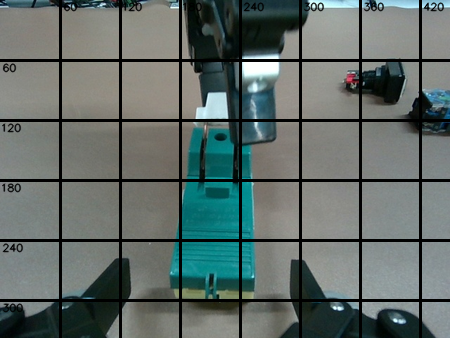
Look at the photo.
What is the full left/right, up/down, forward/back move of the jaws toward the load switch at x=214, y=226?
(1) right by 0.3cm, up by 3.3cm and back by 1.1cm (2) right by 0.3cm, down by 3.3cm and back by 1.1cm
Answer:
1
